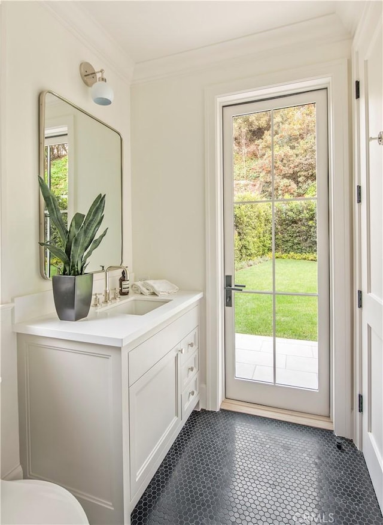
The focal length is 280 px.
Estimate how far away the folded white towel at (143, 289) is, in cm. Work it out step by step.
Endpoints: (131, 287), (152, 292)
True span ≈ 14.8 cm
Apparent span = √((152 − 131)² + (292 − 287)²) = 22 px
Distance = focal length × true span ÷ apparent span = 280 × 14.8 ÷ 22 = 188.4 cm
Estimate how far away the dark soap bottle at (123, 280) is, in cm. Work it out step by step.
Endpoints: (123, 269), (124, 295)
True span ≈ 18.6 cm
Apparent span = √((124 − 123)² + (295 − 269)²) = 26 px
Distance = focal length × true span ÷ apparent span = 280 × 18.6 ÷ 26 = 200.3 cm
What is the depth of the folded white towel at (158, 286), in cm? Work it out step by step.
Endpoints: (145, 288), (177, 287)
True span ≈ 22.4 cm
Apparent span = √((177 − 145)² + (288 − 287)²) = 32 px
Distance = focal length × true span ÷ apparent span = 280 × 22.4 ÷ 32 = 196.0 cm
